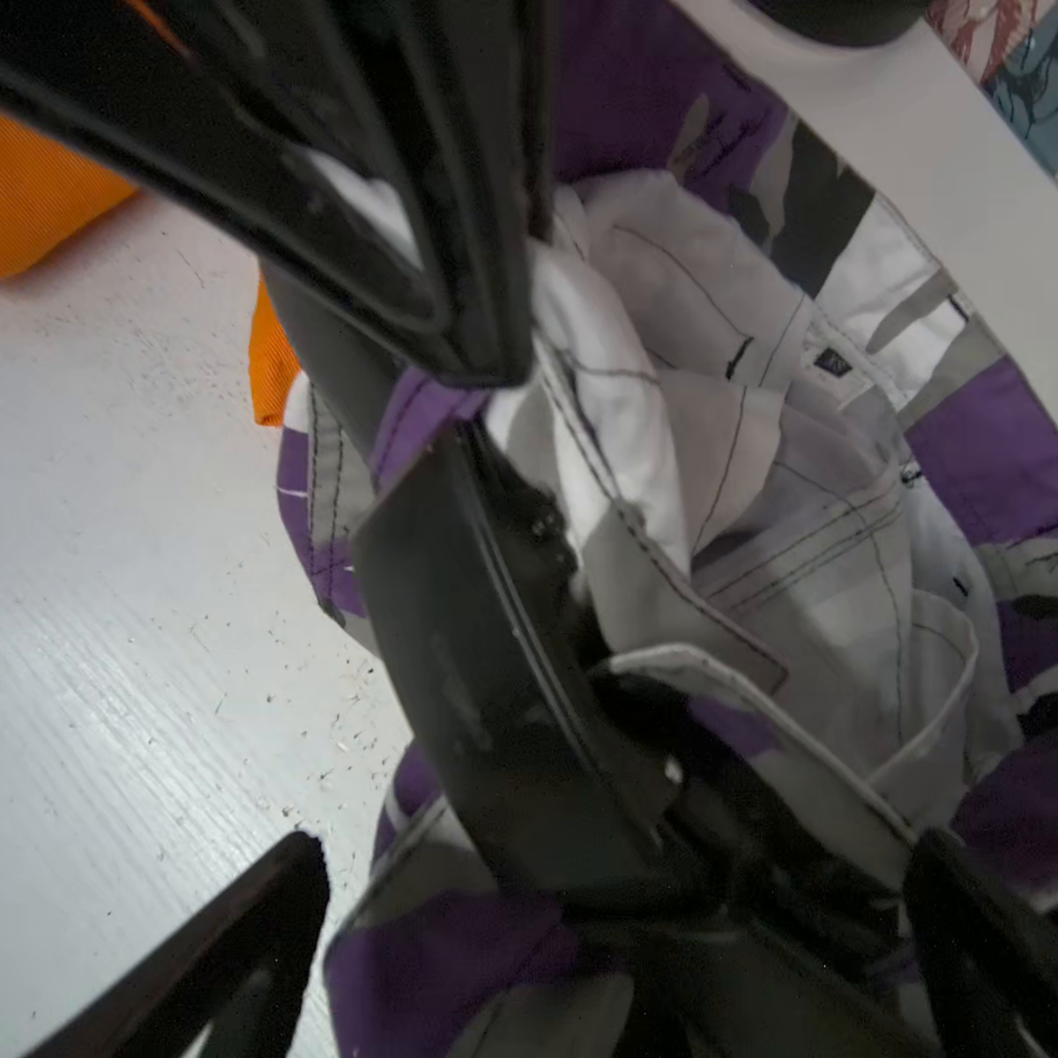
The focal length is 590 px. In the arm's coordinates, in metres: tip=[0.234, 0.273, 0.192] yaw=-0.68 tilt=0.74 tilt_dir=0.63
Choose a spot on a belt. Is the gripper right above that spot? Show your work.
Belt: pixel (496, 659)
Going straight down, the gripper lands at: (620, 861)
Gap right in the image ≈ -0.022 m
Gap up in the image ≈ 0.029 m
Image right, in the arm's axes = (cos(yaw), sin(yaw)) = (cos(-0.68), sin(-0.68)) = (0.778, -0.629)
Image up, in the arm's axes = (-sin(yaw), cos(yaw)) = (0.629, 0.778)
Move = gap right × image right + gap up × image up = -0.022 × (0.778, -0.629) + 0.029 × (0.629, 0.778) = (0.001, 0.036) m
Target = tip + move = (0.234, 0.273) + (0.001, 0.036) = (0.235, 0.309) m
Length of the move = √(0.001² + 0.036²) = 0.036 m
Lined up (within 0.02 m)? 0.036 ≥ 0.02, so no
